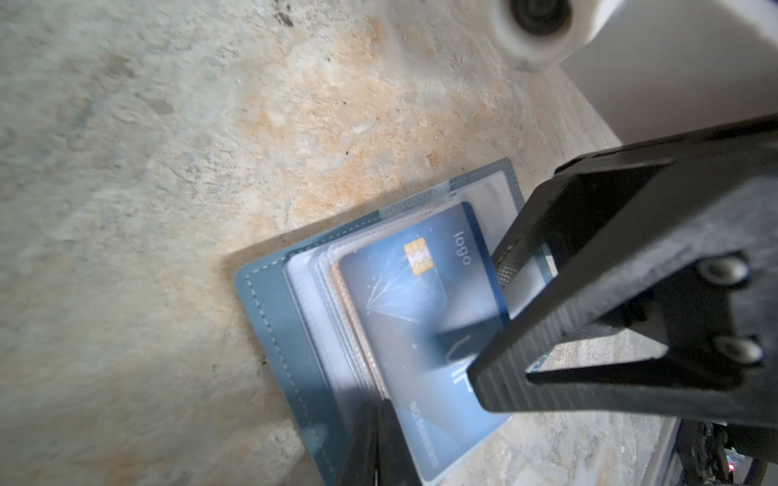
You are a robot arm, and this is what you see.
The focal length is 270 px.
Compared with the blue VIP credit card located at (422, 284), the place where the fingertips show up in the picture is lower.
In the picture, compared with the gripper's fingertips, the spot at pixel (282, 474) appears lower.
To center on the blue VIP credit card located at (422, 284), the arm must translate right.
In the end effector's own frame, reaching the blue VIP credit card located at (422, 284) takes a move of 1.8 cm right, 3.6 cm up and 2.2 cm forward.
